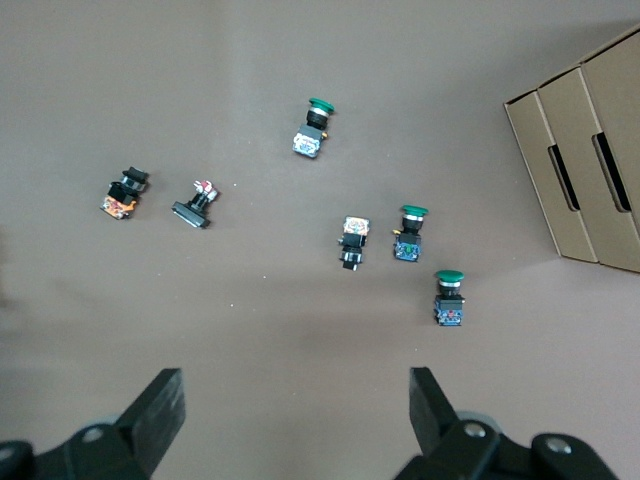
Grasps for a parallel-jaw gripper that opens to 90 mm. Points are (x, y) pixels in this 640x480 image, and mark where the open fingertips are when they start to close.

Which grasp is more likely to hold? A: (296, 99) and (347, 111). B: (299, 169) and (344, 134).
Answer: A

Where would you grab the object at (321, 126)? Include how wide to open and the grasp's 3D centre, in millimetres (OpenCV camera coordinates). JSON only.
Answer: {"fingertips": [[296, 123], [334, 137]], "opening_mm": 57, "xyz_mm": [-10, -159, 553]}

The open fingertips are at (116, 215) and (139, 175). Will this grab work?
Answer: No

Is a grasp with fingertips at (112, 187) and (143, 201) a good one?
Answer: Yes

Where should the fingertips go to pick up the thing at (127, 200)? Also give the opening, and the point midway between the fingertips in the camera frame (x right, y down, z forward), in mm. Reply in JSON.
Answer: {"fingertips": [[106, 185], [148, 206]], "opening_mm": 70, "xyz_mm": [-289, -68, 572]}

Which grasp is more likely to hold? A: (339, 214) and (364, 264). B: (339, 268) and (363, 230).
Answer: A

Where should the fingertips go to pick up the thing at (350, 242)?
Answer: [[335, 240], [370, 245]]

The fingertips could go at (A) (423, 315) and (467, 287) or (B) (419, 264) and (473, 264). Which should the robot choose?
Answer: A

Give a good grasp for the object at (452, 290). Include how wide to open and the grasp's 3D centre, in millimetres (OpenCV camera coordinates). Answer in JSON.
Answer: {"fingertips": [[428, 296], [467, 297]], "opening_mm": 57, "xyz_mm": [185, 81, 569]}

